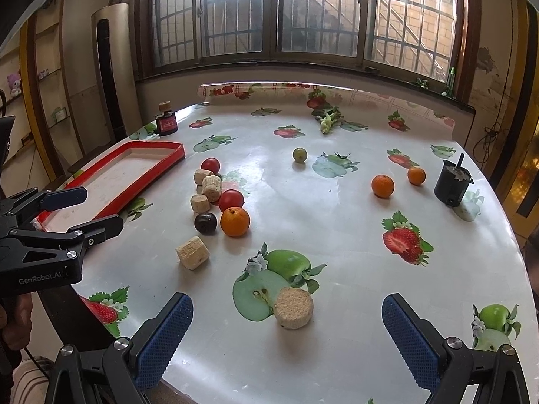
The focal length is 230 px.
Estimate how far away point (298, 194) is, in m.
0.328
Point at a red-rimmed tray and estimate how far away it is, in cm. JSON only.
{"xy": [144, 182], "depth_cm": 32.0}
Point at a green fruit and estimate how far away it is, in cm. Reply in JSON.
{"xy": [300, 154], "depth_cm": 38.3}
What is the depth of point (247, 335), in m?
0.183
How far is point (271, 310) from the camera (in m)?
0.203
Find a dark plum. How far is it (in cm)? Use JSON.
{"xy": [205, 222], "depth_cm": 25.6}
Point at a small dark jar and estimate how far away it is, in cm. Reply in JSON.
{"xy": [167, 121], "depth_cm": 50.1}
